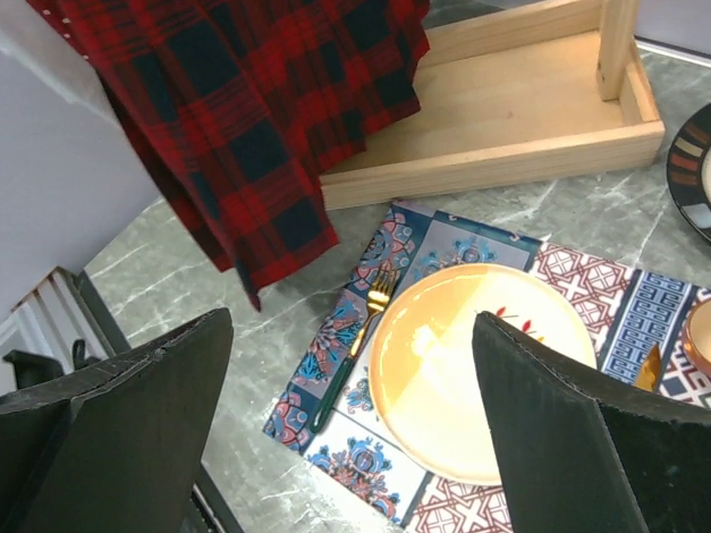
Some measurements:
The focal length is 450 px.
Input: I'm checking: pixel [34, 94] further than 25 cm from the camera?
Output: Yes.
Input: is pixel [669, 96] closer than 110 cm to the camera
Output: Yes.
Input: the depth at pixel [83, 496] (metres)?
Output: 0.074 m.
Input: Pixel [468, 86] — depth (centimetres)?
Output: 58.5 cm.
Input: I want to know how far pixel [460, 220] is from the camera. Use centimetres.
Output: 49.4 cm.
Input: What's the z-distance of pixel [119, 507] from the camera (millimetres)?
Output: 85 mm.
